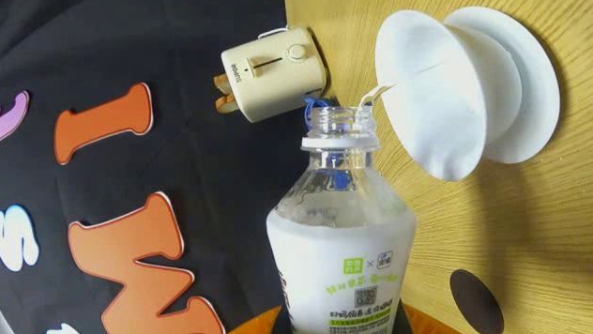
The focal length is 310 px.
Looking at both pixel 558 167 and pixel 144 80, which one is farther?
pixel 144 80

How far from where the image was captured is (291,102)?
1.680 feet

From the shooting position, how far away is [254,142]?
62.8 cm

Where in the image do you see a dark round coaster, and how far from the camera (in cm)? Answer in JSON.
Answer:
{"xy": [476, 303], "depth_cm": 23.6}

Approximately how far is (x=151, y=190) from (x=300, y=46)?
0.431 meters

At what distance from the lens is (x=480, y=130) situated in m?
0.095

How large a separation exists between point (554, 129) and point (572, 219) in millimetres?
59

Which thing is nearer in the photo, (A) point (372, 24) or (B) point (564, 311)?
(B) point (564, 311)

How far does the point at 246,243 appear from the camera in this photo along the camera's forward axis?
550mm

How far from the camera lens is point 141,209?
562 mm

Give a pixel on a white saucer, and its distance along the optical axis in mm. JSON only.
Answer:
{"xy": [530, 83], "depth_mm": 96}

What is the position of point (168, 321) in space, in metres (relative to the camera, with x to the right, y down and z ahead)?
(-0.269, 0.339, 0.488)

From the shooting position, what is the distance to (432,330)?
9.7 cm

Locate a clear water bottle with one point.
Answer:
(342, 262)

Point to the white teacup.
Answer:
(428, 93)

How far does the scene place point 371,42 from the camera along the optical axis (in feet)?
0.880

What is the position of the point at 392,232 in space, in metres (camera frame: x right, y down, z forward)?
(0.029, 0.023, 0.086)

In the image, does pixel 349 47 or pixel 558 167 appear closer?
pixel 558 167

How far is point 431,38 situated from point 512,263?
0.184 meters

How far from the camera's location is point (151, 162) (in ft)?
1.971

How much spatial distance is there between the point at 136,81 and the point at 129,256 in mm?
429
